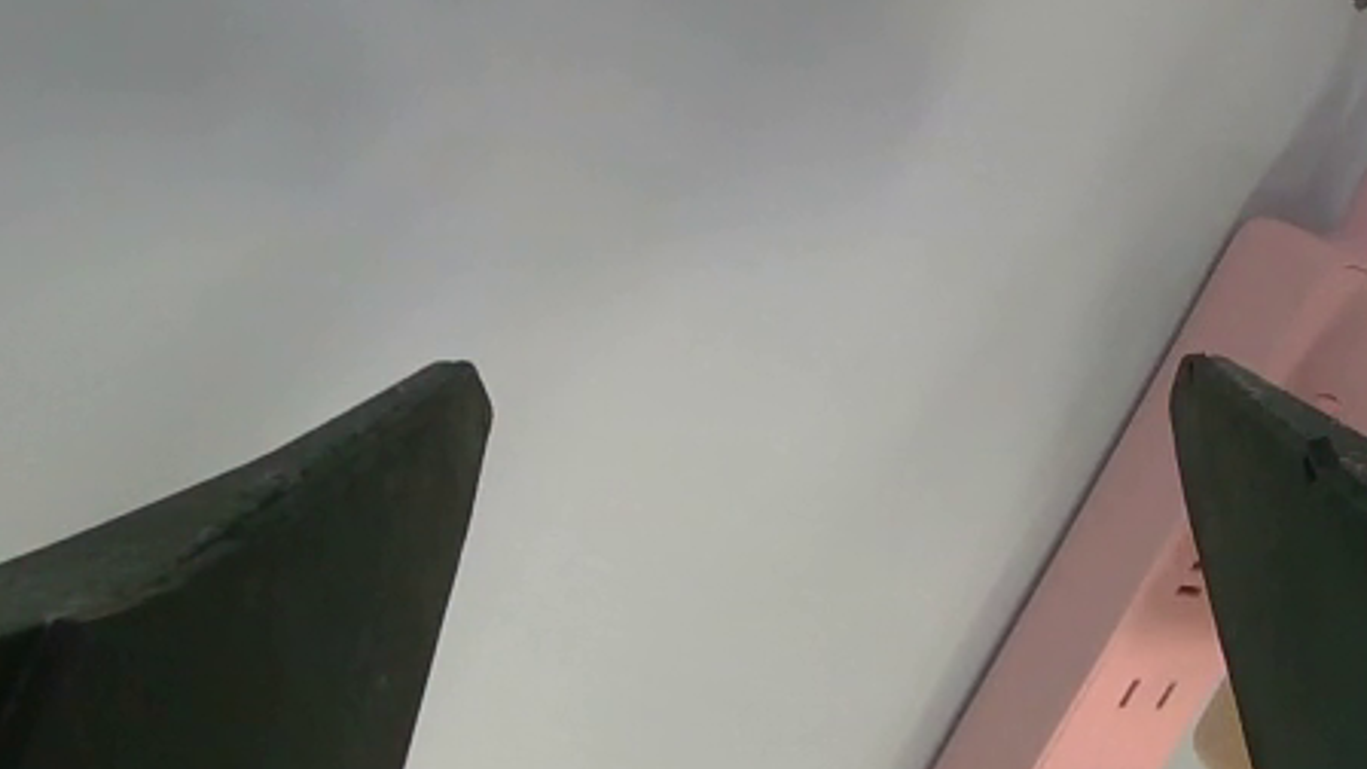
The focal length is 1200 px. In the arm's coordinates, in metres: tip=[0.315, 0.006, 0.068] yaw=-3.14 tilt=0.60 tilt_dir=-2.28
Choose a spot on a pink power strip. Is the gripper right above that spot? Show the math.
Pink power strip: pixel (1093, 691)
Spot straight below the gripper: (677, 211)
Offset right in the picture ≈ 0.080 m
Offset up in the picture ≈ -0.122 m
Picture right, in the arm's axes = (cos(yaw), sin(yaw)) = (cos(-3.14), sin(-3.14)) = (-1.000, -0.002)
Picture up, in the arm's axes = (-sin(yaw), cos(yaw)) = (0.002, -1.000)
Move = offset right × picture right + offset up × picture up = 0.080 × (-1.000, -0.002) + (-0.122) × (0.002, -1.000) = (-0.080, 0.122) m
New position = tip + move = (0.315, 0.006) + (-0.080, 0.122) = (0.235, 0.128) m
Length of the move = √((-0.080)² + 0.122²) = 0.146 m
Lined up (within 0.02 m)? 0.146 ≥ 0.02, so no
